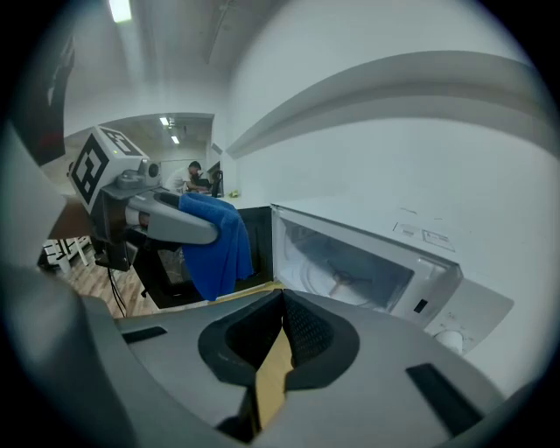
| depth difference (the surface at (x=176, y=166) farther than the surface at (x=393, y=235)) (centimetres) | 320.4 |
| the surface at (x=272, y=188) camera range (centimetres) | 114.3 |
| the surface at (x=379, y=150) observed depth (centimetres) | 41.3 |
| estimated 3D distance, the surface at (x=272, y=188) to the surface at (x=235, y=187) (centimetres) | 120.8 |
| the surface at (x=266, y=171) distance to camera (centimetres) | 118.2 |
